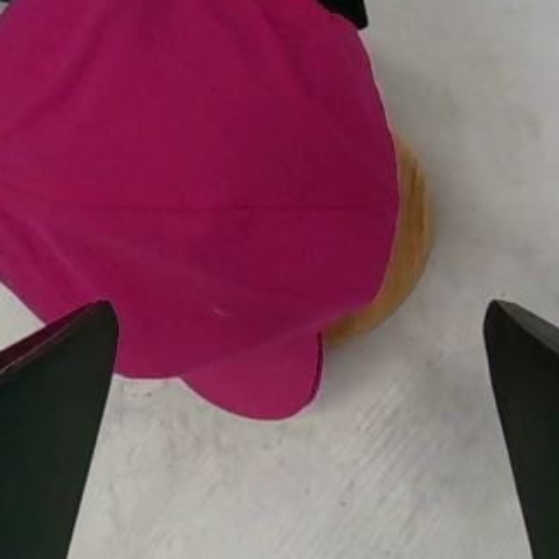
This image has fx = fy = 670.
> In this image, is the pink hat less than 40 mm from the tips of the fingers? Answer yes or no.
no
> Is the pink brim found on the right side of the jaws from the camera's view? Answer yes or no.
no
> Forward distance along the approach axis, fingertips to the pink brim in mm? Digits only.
70
